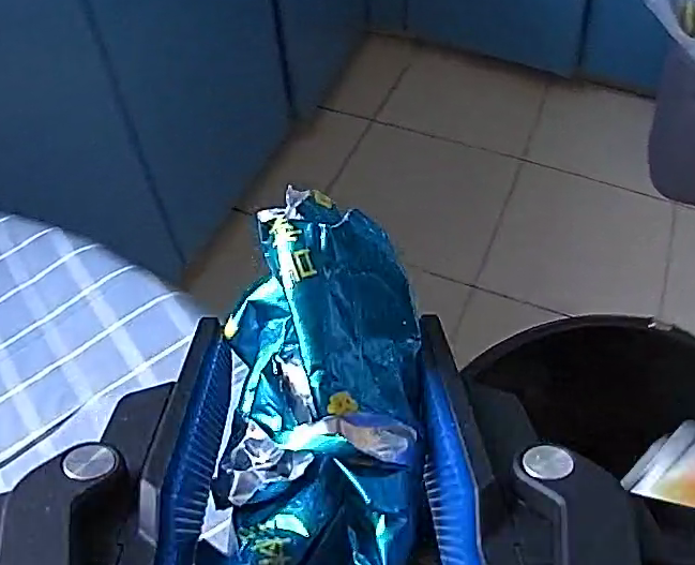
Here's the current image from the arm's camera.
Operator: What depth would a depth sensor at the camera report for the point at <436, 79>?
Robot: 127.6 cm
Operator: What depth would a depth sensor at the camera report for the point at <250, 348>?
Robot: 10.3 cm
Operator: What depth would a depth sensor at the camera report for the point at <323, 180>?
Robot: 113.3 cm
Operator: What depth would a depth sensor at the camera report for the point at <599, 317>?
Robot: 33.7 cm
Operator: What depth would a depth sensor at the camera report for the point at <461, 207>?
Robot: 108.3 cm
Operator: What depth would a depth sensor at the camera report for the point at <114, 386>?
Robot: 25.9 cm
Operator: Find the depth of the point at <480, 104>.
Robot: 122.7 cm
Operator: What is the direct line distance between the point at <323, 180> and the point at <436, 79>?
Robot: 34.8 cm
